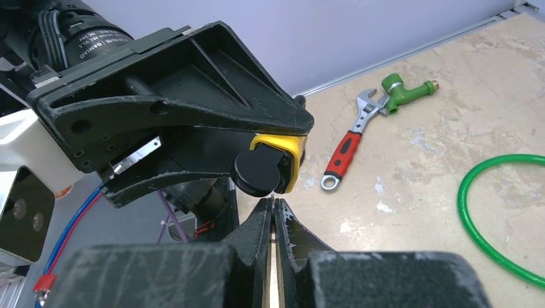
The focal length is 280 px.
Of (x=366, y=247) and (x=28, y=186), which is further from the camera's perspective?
(x=366, y=247)

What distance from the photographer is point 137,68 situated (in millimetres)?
132

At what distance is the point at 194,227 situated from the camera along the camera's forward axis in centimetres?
52.5

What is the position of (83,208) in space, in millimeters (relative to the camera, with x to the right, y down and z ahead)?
(-468, 122, 665)

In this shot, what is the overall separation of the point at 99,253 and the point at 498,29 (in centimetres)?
79.9

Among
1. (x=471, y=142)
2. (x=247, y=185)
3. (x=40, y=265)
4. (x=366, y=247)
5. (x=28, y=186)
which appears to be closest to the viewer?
(x=247, y=185)

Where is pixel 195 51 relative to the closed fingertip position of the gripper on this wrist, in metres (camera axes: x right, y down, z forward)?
(-0.042, -0.083, 0.000)

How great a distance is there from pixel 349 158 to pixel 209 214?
275 mm

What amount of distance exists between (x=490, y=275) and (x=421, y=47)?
20.79 inches

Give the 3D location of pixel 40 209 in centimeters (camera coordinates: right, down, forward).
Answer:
(-12.6, 2.8, 14.7)

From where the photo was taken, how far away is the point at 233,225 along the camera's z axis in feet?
1.684

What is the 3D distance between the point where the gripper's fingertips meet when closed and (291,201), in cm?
36.7

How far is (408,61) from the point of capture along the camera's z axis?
2.045ft

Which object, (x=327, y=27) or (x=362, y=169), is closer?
(x=362, y=169)

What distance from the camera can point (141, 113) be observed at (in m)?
0.127

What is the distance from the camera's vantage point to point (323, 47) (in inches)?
25.80

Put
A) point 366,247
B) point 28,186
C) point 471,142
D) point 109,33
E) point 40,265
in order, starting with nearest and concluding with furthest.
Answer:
point 28,186
point 109,33
point 366,247
point 471,142
point 40,265

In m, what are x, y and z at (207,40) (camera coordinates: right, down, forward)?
(-0.039, -0.066, 0.156)

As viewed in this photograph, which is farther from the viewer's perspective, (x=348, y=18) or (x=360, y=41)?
(x=360, y=41)

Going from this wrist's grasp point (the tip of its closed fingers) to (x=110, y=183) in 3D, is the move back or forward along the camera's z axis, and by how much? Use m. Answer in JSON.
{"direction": "forward", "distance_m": 0.022}

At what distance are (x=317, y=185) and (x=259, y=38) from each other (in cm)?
35.0

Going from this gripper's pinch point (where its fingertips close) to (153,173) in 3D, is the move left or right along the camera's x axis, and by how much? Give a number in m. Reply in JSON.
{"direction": "left", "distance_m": 0.077}

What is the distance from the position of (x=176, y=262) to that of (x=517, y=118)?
599 millimetres

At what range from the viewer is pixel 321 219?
1.545ft

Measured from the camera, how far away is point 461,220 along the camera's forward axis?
39.5cm

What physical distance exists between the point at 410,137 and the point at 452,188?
4.66 inches

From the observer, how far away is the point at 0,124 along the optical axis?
0.130m
